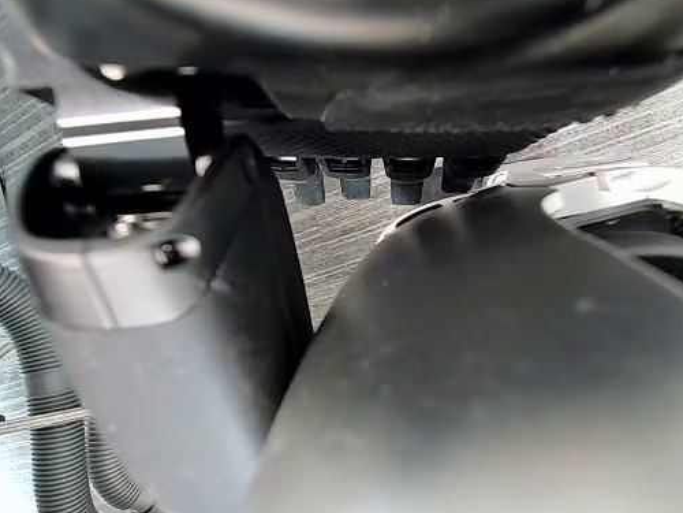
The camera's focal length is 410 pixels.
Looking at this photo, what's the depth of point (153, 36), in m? 0.05 meters
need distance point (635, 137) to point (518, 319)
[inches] 25 inches
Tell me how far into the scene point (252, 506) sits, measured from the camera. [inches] 2 inches
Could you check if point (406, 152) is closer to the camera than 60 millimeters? No
